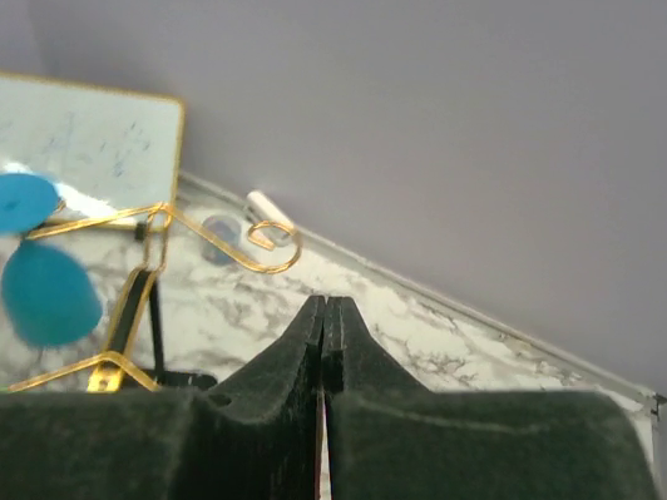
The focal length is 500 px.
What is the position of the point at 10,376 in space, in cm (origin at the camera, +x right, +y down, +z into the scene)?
(-38.5, 15.1, 59.9)

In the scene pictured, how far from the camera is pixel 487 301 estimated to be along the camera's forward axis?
2.677ft

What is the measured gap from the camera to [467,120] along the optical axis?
0.62 m

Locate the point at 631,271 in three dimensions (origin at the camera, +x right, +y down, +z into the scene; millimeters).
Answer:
(416, 30, 670)

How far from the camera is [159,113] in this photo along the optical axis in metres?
0.77

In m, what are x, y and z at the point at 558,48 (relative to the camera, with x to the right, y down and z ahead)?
(0.243, -0.218, 0.518)

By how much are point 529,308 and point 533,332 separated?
2.13 inches

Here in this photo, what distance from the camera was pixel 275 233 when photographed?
0.82 m

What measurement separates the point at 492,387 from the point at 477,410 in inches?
30.03

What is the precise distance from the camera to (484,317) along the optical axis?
818 mm

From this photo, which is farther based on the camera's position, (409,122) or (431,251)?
(431,251)

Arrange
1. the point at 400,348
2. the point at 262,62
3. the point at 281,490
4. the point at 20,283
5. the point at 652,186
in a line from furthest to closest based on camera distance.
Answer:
the point at 400,348
the point at 262,62
the point at 652,186
the point at 20,283
the point at 281,490

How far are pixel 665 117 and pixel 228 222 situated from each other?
59.5 centimetres

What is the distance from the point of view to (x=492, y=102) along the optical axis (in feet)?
1.93

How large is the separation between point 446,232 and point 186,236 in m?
0.41

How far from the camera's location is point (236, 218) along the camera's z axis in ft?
2.80

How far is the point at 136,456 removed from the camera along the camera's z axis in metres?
0.03

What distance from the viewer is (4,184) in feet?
1.38

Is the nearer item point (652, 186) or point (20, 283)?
point (20, 283)

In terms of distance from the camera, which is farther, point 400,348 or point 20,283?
point 400,348

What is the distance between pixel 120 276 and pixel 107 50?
35.2 centimetres

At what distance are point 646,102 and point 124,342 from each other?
566mm

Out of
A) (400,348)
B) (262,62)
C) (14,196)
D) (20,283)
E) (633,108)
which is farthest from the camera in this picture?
(400,348)
